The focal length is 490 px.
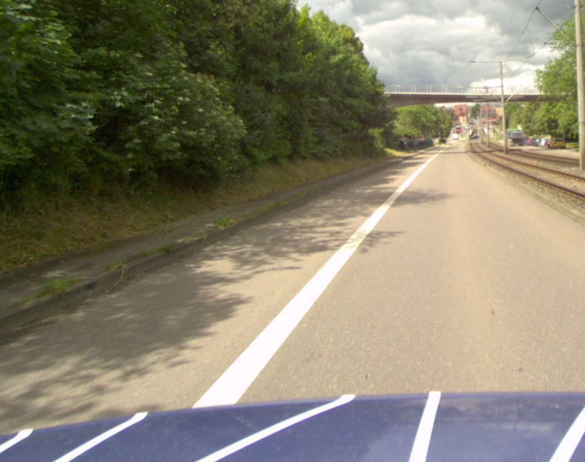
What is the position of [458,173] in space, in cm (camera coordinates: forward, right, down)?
(2293, 813, -264)

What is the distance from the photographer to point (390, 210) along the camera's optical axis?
487 inches

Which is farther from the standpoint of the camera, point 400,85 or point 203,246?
point 400,85

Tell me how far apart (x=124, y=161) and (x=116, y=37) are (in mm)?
2355

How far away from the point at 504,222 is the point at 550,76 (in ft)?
141

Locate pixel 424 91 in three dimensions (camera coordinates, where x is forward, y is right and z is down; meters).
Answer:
(57.91, 16.36, -17.11)

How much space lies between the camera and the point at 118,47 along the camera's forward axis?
418 inches

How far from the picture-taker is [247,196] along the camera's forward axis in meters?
15.1

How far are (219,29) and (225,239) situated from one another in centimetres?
605

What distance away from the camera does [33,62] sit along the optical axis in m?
8.02

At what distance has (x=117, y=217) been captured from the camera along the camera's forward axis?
10637 millimetres

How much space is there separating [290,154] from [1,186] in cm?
1307

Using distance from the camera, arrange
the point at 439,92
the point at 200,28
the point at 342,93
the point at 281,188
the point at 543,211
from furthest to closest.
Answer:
the point at 439,92, the point at 342,93, the point at 281,188, the point at 200,28, the point at 543,211

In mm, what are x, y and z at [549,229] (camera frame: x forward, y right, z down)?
(7996, 4559, 77)

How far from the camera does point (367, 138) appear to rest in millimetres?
37302

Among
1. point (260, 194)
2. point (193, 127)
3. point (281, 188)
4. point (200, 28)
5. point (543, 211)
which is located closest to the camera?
point (543, 211)

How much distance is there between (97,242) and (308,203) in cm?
656

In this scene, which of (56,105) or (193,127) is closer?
(56,105)

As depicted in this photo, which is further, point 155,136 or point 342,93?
point 342,93

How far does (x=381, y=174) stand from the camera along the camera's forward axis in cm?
2607

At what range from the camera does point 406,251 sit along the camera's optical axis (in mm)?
7596

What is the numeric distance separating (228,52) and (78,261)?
8.16 metres

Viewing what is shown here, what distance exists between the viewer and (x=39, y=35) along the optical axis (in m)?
8.67
